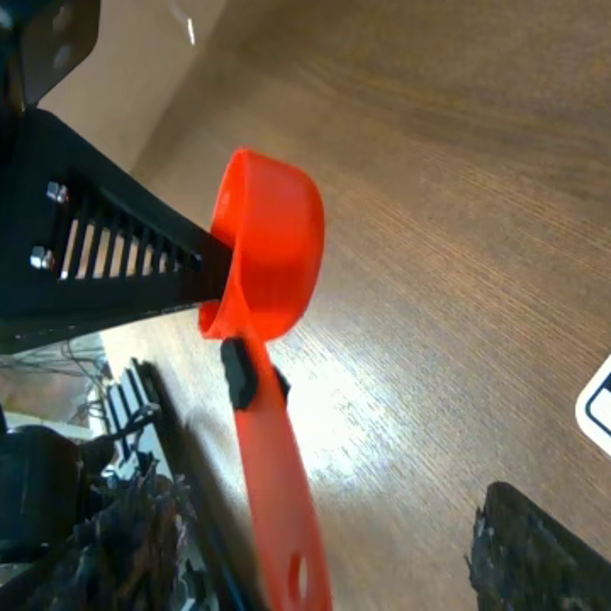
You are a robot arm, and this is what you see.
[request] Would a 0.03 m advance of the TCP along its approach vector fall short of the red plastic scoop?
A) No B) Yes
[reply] B)
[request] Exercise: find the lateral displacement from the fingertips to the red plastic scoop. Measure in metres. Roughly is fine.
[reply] 0.02 m to the left
